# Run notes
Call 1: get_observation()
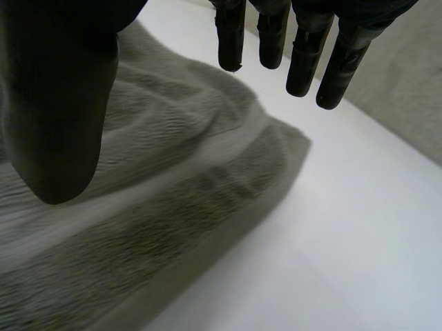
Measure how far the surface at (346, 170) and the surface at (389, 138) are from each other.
I get 231 millimetres.
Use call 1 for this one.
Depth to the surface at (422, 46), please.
It's about 566 millimetres away.
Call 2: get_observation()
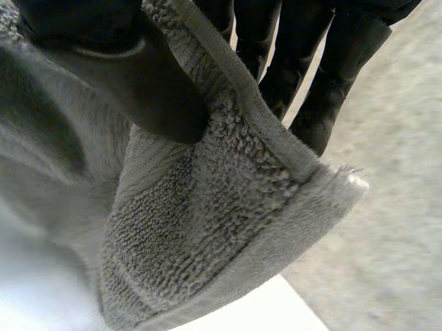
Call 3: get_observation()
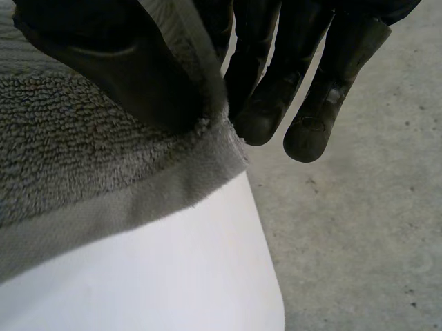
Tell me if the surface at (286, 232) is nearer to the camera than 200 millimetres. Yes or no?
no
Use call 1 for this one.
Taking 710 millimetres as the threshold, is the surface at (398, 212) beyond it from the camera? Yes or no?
no
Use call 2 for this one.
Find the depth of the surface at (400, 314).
Close to 602 millimetres.
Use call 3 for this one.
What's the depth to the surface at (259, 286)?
The surface at (259, 286) sits about 447 millimetres away.
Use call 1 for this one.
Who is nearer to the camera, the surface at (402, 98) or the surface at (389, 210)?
The surface at (389, 210) is nearer the lens.
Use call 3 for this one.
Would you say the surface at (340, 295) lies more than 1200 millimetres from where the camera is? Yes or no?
no
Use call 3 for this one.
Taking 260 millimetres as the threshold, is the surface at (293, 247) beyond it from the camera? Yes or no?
yes
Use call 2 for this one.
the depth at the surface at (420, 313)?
585 millimetres.
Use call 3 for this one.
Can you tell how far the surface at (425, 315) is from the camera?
Approximately 428 millimetres.
